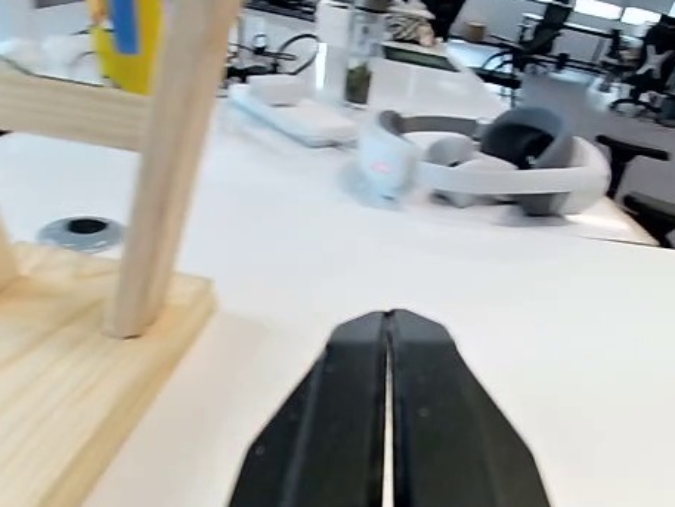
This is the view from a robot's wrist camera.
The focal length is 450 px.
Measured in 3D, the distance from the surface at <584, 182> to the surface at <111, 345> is 48.9 cm.
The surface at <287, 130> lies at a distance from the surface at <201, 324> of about 44.1 cm.
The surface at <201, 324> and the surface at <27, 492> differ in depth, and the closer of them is the surface at <27, 492>.
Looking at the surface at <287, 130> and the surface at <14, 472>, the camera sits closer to the surface at <14, 472>.
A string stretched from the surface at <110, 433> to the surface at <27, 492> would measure 3.9 cm.
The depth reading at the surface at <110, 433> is 20.8 cm.
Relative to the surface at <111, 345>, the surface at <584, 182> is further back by 25.7 cm.
